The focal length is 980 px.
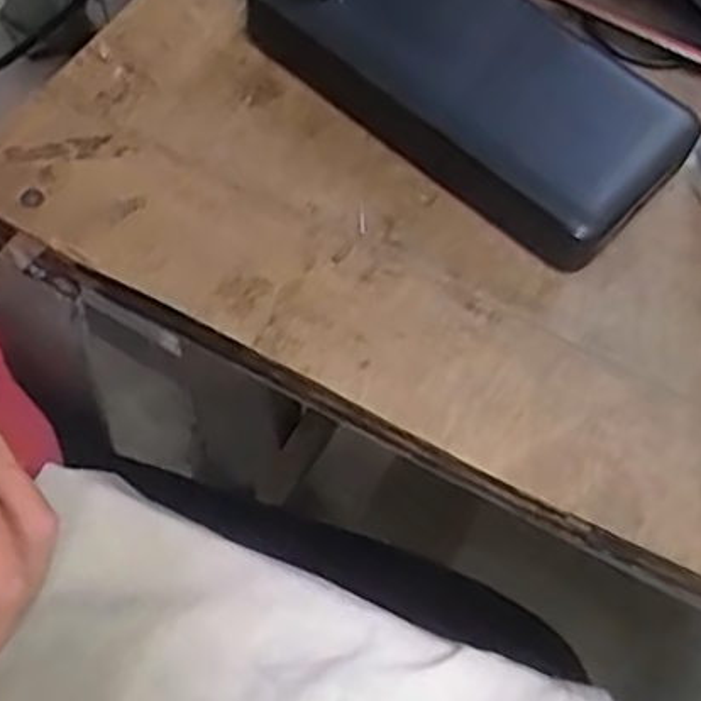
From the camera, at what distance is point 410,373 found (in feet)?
1.00

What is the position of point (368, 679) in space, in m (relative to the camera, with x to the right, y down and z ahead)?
(0.005, 0.094, 0.281)

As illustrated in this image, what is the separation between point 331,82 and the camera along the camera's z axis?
1.141 feet

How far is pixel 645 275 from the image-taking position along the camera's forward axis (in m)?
0.33

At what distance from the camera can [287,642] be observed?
285mm

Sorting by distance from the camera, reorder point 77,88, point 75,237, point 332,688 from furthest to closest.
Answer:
point 77,88
point 75,237
point 332,688

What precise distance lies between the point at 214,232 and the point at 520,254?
0.10 meters

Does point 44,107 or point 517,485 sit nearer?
point 517,485

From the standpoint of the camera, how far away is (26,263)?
1.077 feet

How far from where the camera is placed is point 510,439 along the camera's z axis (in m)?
0.30

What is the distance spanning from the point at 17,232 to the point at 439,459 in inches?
6.12

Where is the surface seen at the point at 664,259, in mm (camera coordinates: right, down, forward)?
(106, -31, 334)

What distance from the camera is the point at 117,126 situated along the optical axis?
1.116ft

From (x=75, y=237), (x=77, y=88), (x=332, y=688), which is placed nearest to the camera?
(x=332, y=688)

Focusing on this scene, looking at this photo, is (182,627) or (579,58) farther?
(579,58)

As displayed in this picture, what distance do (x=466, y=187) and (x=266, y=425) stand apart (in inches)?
24.90

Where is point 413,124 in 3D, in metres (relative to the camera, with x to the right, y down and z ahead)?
(0.021, -0.077, 0.331)

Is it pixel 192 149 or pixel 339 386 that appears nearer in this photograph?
pixel 339 386

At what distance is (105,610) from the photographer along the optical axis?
0.28 metres

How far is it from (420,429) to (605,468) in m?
0.06

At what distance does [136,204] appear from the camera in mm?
322

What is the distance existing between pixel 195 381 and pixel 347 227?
657 mm

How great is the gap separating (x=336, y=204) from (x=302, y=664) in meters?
0.15
